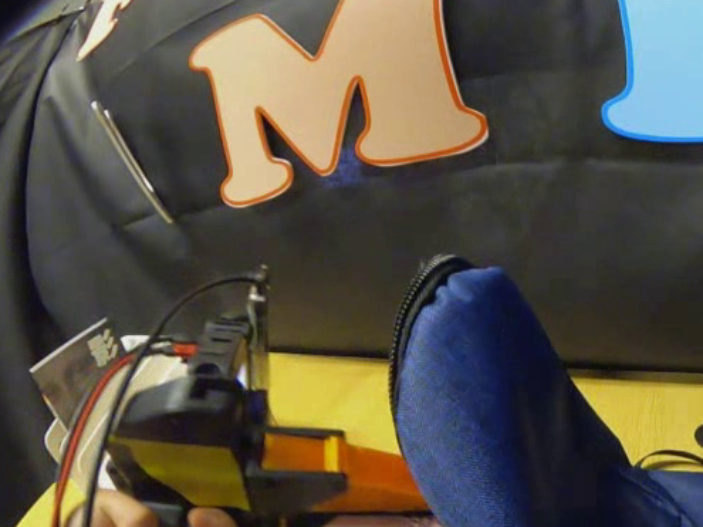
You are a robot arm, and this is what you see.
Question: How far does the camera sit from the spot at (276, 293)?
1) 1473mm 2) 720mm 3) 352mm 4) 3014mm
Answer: 2

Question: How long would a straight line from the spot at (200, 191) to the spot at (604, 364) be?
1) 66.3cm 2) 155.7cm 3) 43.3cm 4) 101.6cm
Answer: 1

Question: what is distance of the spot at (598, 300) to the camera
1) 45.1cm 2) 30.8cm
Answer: 1

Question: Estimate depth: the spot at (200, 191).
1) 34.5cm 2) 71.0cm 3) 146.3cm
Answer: 2

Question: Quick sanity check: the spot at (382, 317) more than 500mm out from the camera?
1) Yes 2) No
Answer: 1

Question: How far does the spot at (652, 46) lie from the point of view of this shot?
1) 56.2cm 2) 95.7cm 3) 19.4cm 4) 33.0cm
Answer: 4

